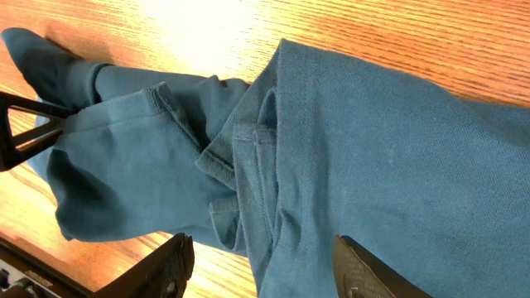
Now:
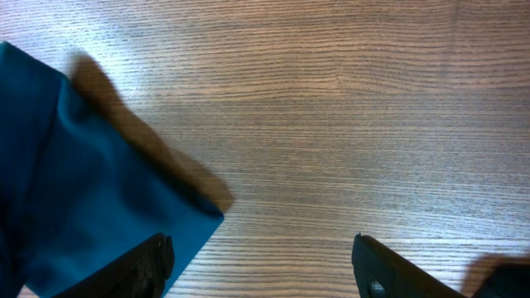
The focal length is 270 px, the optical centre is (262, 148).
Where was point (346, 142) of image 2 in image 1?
out of view
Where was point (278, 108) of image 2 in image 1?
out of view
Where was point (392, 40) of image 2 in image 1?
out of view
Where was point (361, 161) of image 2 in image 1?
out of view
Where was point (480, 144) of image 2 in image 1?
out of view
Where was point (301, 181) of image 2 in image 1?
out of view
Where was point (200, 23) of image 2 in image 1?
out of view
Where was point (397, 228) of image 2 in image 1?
out of view
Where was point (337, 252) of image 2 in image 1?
out of view
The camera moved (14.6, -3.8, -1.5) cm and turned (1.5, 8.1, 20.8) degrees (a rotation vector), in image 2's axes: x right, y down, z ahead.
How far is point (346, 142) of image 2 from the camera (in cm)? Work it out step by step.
Same point in image 1: out of view, so can't triangulate
Depth ≈ 20.8 cm
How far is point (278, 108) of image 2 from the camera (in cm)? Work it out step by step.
Same point in image 1: out of view, so can't triangulate
Depth ≈ 20.7 cm
